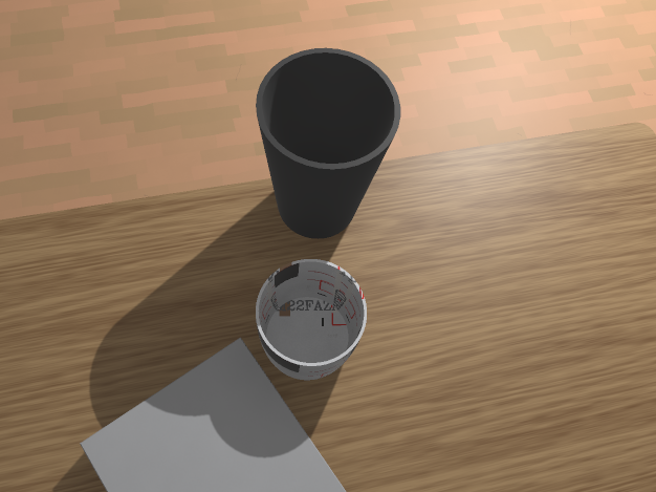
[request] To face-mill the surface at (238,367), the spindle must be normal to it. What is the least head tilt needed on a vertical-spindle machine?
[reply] 0°
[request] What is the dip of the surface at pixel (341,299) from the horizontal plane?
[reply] 85°
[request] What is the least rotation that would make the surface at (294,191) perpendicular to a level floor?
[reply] 6°
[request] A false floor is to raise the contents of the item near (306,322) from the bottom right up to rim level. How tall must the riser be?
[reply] 49 mm
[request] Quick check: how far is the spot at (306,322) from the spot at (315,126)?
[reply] 117 mm
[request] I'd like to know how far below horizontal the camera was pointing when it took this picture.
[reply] 66°
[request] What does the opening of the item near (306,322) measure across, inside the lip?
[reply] 55 mm
